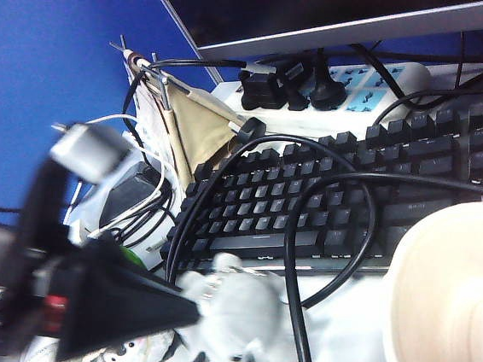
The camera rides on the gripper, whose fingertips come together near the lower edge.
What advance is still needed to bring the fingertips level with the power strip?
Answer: The along-axis distance from the fingertips to the power strip works out to 34.9 cm.
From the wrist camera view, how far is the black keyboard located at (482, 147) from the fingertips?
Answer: Right now, the black keyboard is 25.5 cm from the gripper tips.
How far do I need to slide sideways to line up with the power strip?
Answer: For the fingers to line up with the power strip, the hand should shift 11.7 cm to the right.
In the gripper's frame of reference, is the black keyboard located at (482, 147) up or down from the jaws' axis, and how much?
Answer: The up/down move of the end effector in its own frame that lines it up with the black keyboard located at (482, 147) is 2.8 cm down.
